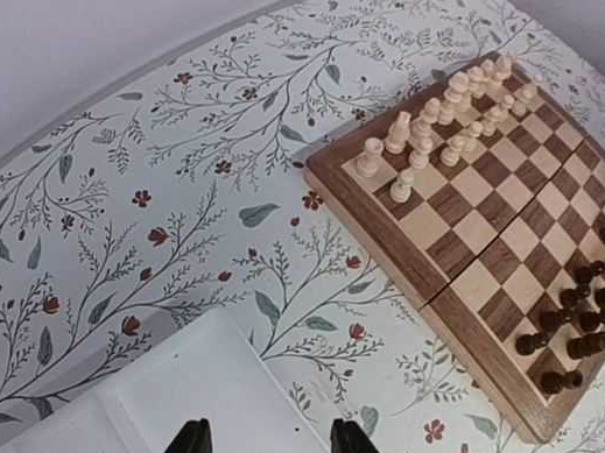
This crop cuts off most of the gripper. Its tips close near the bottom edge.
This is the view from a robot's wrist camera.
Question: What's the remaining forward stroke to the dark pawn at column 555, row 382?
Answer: 89 millimetres

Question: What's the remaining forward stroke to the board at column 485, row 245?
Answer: 181 millimetres

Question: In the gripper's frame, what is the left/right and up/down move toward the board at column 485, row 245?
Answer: 162 millimetres to the right, 35 millimetres down

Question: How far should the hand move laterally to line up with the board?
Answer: 162 millimetres to the right

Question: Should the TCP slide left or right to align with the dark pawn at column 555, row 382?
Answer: right

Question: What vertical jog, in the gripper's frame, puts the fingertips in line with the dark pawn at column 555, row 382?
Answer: 98 millimetres down

